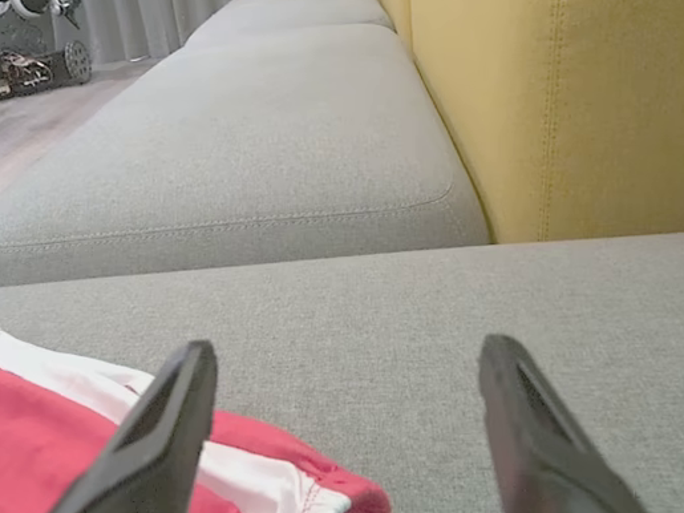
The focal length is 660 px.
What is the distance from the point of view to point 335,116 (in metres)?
0.821

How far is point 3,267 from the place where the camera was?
25.70 inches

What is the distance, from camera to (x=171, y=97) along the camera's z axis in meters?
0.989

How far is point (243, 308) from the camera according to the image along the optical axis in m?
0.395

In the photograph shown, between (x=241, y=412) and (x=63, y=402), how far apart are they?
7.7cm

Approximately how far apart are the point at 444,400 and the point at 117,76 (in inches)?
134.83

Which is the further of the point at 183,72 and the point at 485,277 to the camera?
the point at 183,72

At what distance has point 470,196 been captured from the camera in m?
0.691

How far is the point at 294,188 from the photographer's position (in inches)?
26.12

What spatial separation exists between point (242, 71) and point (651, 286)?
2.853 ft

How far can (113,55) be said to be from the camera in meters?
3.745

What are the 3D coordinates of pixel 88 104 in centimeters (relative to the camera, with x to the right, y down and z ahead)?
(-108.5, -64.7, 284.0)

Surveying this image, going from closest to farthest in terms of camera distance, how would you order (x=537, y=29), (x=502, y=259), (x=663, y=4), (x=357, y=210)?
(x=502, y=259), (x=663, y=4), (x=537, y=29), (x=357, y=210)

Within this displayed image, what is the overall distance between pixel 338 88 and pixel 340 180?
1.047 ft

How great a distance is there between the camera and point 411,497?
24.6 centimetres

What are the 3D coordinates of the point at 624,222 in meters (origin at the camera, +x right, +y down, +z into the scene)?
(0.247, -0.029, 0.576)

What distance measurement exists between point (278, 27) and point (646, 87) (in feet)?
4.304

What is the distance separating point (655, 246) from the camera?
444 mm

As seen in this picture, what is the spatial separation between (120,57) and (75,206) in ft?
11.100

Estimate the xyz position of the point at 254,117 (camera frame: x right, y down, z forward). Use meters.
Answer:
(-0.109, -0.172, 0.830)

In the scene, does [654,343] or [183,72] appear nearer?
[654,343]

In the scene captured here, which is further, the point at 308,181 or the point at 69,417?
the point at 308,181

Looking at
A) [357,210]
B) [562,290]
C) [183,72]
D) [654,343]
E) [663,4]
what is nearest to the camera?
[654,343]
